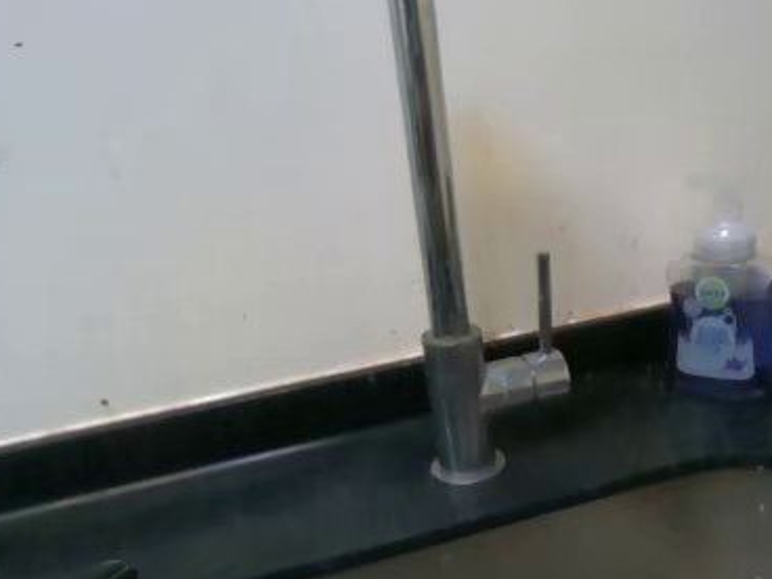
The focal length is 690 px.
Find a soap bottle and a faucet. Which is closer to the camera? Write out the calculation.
Soap bottle: at (726, 277), depth ≈ 47.7 cm
Faucet: at (475, 389), depth ≈ 41.1 cm
Comparison: 41.1 < 47.7
Closer to the camera: faucet
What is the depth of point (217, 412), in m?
0.472
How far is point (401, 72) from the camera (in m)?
0.356
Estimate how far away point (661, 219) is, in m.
0.543
